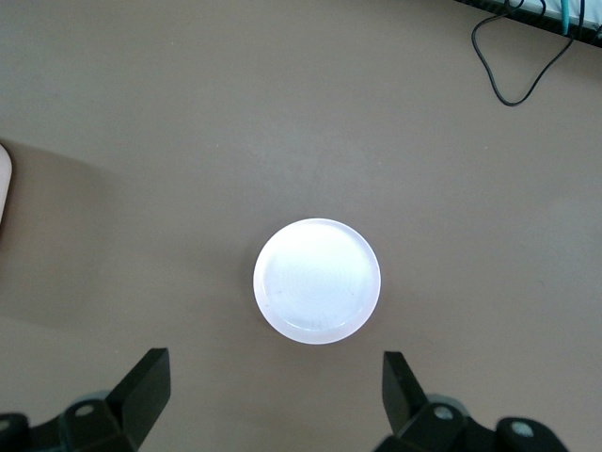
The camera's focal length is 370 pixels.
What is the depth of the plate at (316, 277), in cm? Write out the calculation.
Real size ≈ 18.5 cm
Opposite edges: (254, 275), (379, 287)
Size in the image = sqrt((379 - 254)^2 + (287 - 275)^2) = 126 px
Depth = focal length * real size / size in the image = 370 * 18.5 / 126 = 54.3 cm
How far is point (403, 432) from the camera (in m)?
0.098
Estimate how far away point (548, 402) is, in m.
0.558
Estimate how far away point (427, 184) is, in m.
0.541
